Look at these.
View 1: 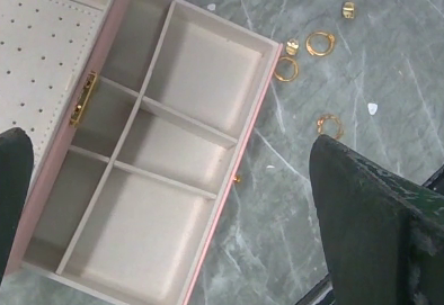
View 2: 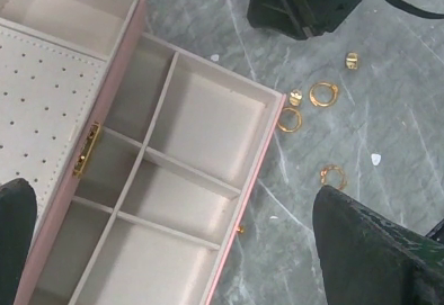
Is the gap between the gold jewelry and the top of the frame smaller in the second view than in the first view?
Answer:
no
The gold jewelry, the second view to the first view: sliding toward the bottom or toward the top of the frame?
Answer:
toward the top
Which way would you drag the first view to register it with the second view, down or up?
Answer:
down
